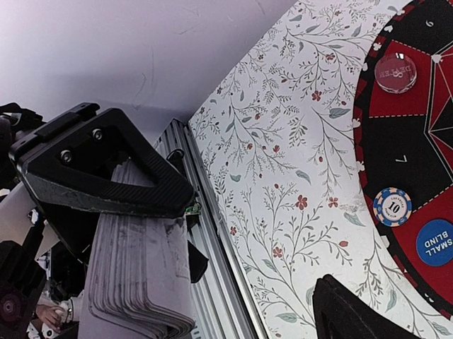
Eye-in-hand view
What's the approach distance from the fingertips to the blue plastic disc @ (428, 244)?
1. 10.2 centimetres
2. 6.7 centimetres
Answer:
2
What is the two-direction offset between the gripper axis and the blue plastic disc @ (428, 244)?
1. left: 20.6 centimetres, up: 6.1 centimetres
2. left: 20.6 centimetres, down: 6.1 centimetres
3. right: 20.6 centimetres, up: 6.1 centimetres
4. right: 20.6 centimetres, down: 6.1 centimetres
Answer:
4
